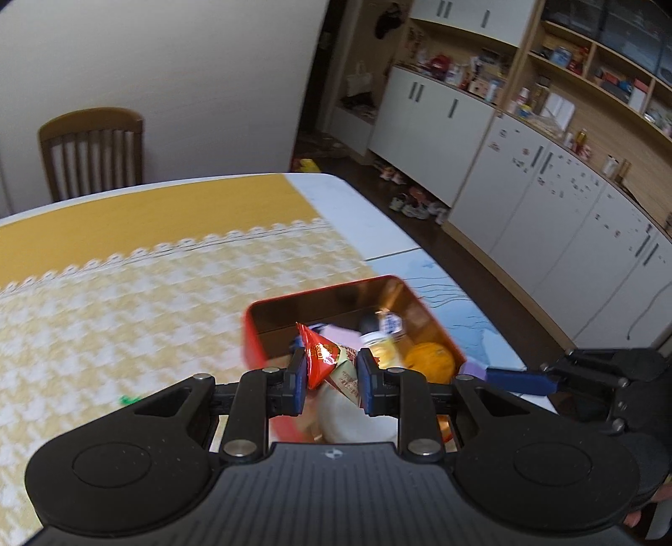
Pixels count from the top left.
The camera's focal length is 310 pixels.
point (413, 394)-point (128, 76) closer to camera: Point (413, 394)
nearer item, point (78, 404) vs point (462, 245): Point (78, 404)
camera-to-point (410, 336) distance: 35cm
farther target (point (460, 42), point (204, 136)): Point (460, 42)
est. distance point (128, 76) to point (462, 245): 213cm
